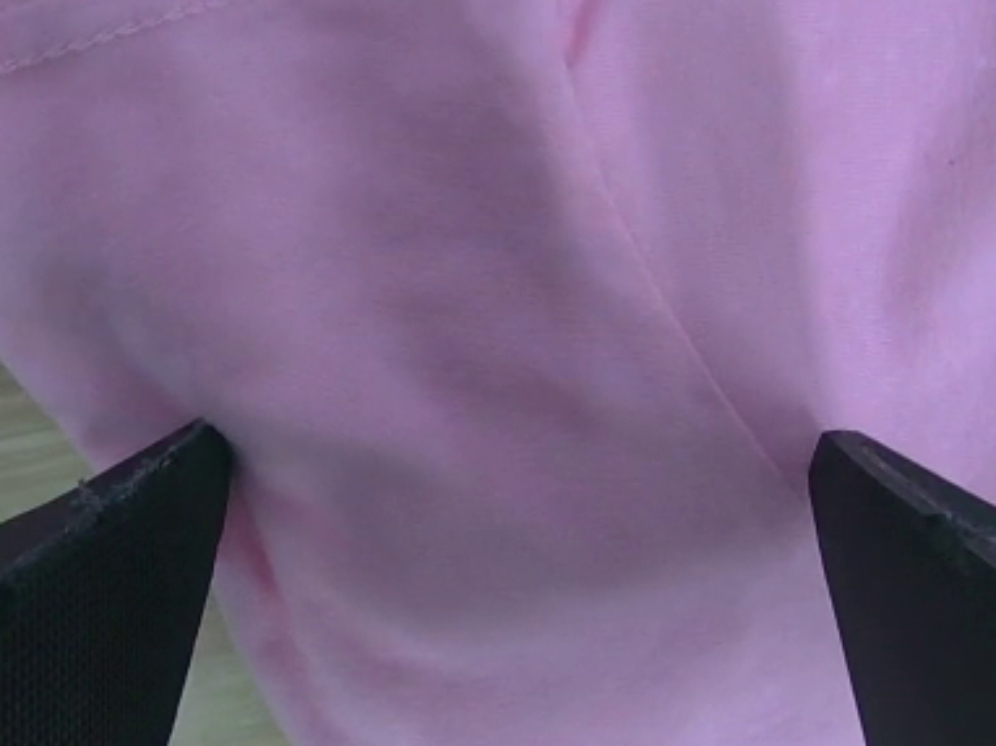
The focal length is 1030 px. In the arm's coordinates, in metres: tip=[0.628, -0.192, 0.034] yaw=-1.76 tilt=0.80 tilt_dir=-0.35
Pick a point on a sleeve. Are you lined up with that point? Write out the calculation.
Sleeve: pixel (235, 212)
Spot straight below the gripper: (523, 441)
Error right in the image ≈ -0.041 m
Error up in the image ≈ 0.034 m
Image right, in the arm's axes = (cos(yaw), sin(yaw)) = (cos(-1.76), sin(-1.76)) = (-0.188, -0.982)
Image up, in the arm's axes = (-sin(yaw), cos(yaw)) = (0.982, -0.188)
Move = error right × image right + error up × image up = -0.041 × (-0.188, -0.982) + 0.034 × (0.982, -0.188) = (0.041, 0.034) m
New position = tip + move = (0.628, -0.192) + (0.041, 0.034) = (0.669, -0.158) m
Distance to move = √(0.041² + 0.034²) = 0.053 m
Lined up (within 0.02 m)? 0.053 ≥ 0.02, so no
